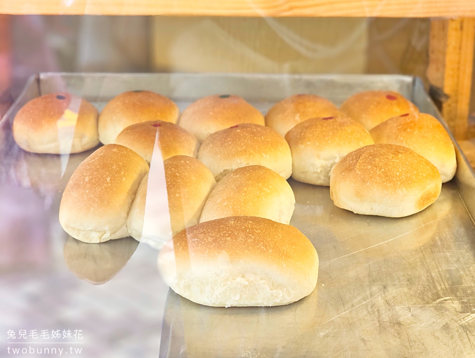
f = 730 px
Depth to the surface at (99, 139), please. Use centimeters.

The camera is 72.0 centimeters from the surface at (99, 139).

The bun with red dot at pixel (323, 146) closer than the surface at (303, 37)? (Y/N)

Y.

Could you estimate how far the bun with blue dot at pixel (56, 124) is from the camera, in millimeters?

About 691 millimeters.

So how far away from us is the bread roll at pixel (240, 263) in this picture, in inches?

About 19.6 inches.

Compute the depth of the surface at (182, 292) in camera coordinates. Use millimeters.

About 505 millimeters.

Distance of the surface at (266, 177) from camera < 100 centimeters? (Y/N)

Y.

